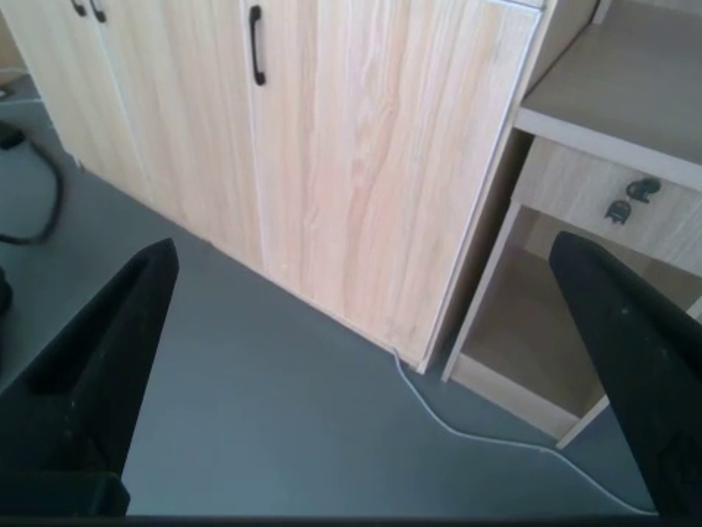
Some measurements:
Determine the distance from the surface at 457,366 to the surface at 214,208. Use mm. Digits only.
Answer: 672
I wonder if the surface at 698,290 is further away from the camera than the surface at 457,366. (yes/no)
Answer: No
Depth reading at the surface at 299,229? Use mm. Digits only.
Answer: 1010
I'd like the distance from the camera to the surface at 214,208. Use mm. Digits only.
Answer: 1135
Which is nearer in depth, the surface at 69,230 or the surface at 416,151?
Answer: surface at 416,151
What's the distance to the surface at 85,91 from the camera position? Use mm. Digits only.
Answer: 1126
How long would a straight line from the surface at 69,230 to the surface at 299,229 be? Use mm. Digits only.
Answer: 720
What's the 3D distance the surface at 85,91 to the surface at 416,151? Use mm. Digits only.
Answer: 865
